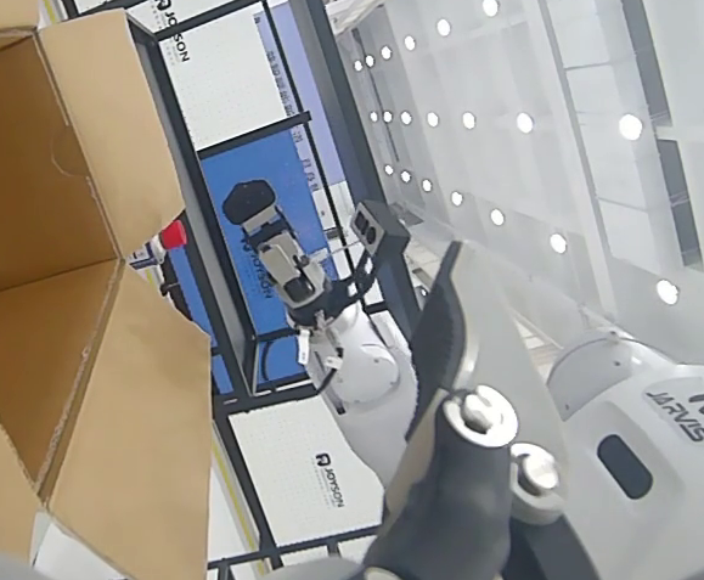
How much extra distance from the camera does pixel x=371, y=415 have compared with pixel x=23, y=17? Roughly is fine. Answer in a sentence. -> Pixel x=371, y=415 is farther from the camera than pixel x=23, y=17 by 0.31m.
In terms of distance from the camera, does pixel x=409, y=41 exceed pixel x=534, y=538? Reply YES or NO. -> YES.
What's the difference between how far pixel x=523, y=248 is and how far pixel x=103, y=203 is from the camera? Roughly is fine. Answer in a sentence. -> The depth of pixel x=523, y=248 exceeds that of pixel x=103, y=203 by 5.69m.
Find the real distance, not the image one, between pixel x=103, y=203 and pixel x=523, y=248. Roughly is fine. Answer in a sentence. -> Measured in 3D, the distance from pixel x=103, y=203 to pixel x=523, y=248 is 5.98m.
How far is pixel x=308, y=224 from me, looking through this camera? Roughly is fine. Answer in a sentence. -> The camera sees pixel x=308, y=224 at a depth of 3.36m.
